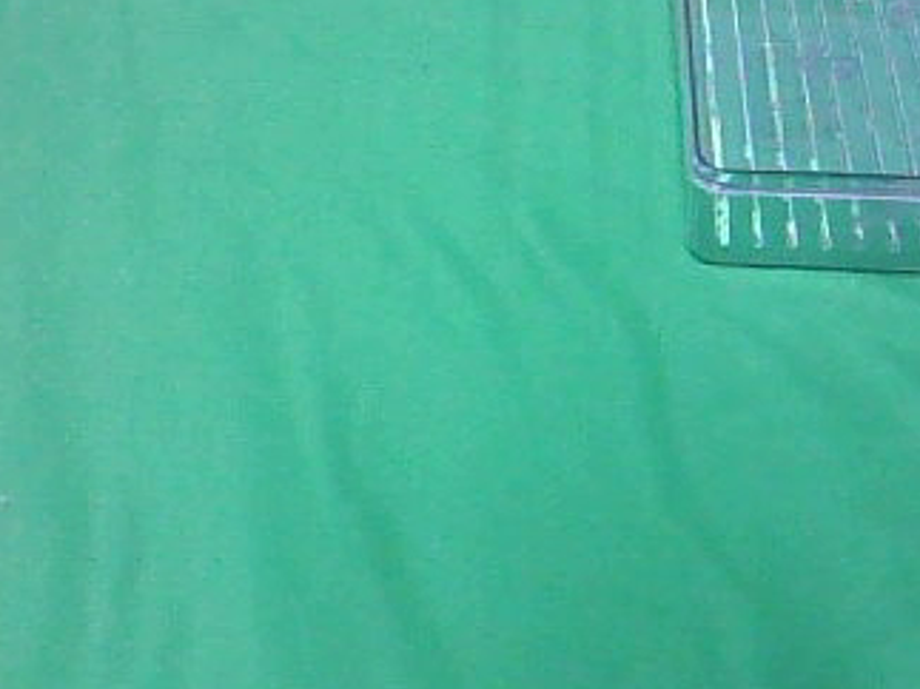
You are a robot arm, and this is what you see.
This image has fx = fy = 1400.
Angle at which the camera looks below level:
55 deg
